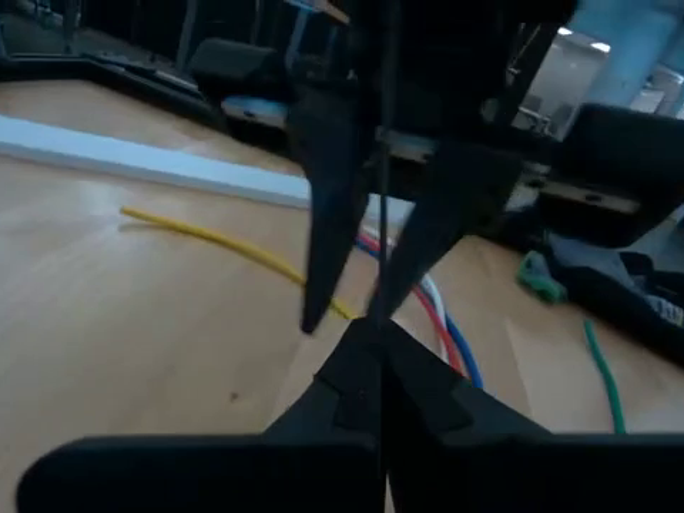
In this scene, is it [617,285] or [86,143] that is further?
[617,285]

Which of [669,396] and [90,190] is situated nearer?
[90,190]

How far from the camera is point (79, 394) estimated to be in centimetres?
16.0

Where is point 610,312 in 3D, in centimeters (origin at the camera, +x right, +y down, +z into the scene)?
(23.5, 4.9, 40.2)

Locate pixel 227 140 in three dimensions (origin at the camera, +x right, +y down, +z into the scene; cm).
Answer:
(-12.2, -12.3, 48.9)

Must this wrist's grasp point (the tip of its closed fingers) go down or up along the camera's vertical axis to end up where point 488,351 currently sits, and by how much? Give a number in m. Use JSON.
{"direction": "down", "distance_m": 0.040}

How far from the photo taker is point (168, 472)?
0.035 metres

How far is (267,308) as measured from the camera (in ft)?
0.806

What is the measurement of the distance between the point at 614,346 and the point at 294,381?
0.954ft

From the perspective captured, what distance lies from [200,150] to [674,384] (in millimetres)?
438

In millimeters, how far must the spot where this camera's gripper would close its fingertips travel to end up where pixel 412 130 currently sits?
102

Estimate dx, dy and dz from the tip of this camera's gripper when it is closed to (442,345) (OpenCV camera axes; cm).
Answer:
(5.1, 3.3, 16.7)

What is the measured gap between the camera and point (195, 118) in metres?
0.504

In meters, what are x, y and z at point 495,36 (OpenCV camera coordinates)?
(0.056, -0.080, 0.168)

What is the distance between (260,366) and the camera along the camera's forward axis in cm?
20.5

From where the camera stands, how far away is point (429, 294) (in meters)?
0.328

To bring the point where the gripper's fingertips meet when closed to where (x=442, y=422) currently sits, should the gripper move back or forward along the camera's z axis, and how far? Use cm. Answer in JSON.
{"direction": "back", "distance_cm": 4.8}

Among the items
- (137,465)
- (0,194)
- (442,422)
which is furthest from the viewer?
(0,194)

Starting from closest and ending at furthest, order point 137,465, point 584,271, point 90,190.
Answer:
point 137,465
point 90,190
point 584,271

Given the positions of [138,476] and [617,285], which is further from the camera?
[617,285]

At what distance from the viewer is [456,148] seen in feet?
0.537

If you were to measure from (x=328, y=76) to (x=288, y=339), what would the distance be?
12.4cm

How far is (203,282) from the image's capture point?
24.6cm

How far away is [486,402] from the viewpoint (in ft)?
0.218

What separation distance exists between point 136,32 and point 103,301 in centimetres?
432.7

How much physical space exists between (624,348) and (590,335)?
3.3cm

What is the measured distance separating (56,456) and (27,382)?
15.3 centimetres
